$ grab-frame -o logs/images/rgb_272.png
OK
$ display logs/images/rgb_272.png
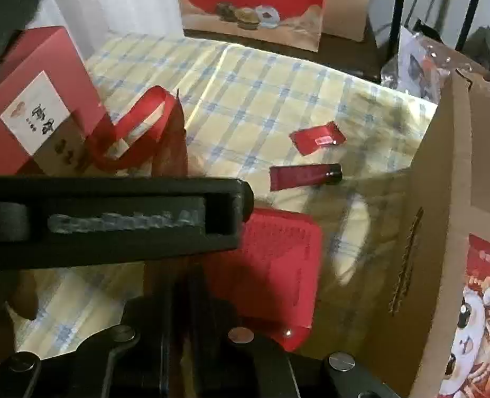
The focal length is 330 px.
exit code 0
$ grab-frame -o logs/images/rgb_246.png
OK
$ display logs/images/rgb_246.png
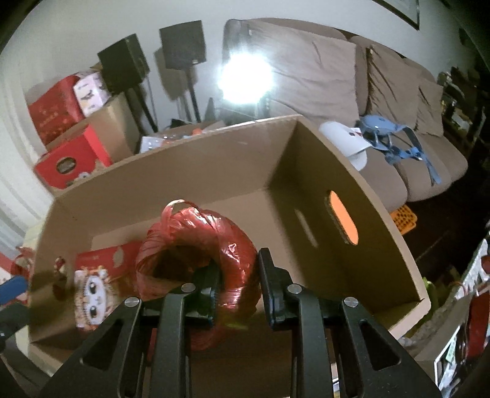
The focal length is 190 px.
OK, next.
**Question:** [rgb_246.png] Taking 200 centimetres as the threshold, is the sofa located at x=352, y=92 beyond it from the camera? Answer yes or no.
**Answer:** No.

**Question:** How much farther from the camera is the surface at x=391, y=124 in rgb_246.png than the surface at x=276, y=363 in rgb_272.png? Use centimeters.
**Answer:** 51.7

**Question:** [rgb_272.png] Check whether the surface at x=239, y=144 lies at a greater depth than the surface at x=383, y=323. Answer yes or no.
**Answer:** Yes.

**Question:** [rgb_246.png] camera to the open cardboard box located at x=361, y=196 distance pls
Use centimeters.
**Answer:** 13.3

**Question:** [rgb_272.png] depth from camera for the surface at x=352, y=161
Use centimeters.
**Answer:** 26.1

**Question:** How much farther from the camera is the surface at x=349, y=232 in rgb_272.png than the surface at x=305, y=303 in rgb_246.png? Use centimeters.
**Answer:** 16.4

